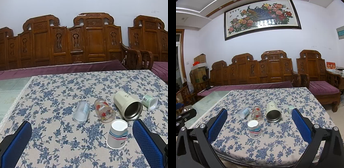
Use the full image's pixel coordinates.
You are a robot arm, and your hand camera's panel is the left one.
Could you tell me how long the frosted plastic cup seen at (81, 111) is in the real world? Approximately 10 centimetres.
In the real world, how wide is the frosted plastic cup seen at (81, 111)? Approximately 5 centimetres.
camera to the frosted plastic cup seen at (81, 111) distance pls Approximately 48 centimetres.
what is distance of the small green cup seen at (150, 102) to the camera Approximately 50 centimetres.
